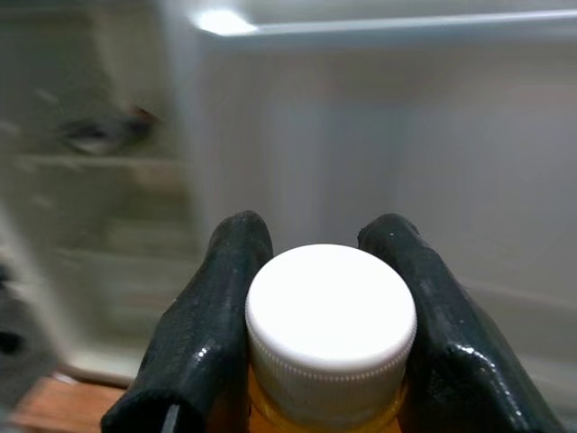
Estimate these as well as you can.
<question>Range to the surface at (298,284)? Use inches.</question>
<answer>about 2.6 in</answer>
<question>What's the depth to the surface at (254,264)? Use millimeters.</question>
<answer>about 74 mm</answer>
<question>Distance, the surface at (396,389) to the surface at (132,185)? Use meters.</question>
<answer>about 0.868 m</answer>
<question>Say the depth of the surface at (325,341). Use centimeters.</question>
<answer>about 5.7 cm</answer>
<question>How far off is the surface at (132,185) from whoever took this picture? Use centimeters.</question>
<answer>about 83.8 cm</answer>
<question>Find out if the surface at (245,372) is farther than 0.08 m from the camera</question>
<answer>no</answer>
